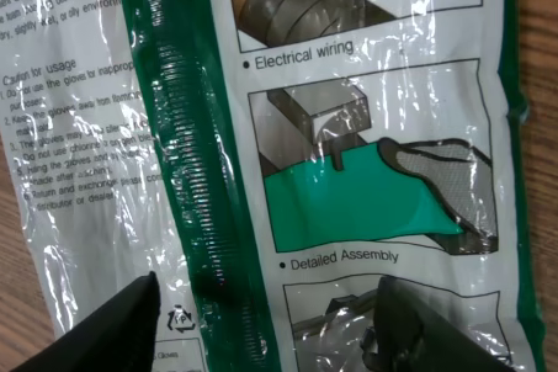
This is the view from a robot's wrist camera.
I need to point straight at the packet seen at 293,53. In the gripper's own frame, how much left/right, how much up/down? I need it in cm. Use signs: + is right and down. 0.6, -5.4
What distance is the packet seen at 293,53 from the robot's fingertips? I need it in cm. 5.6
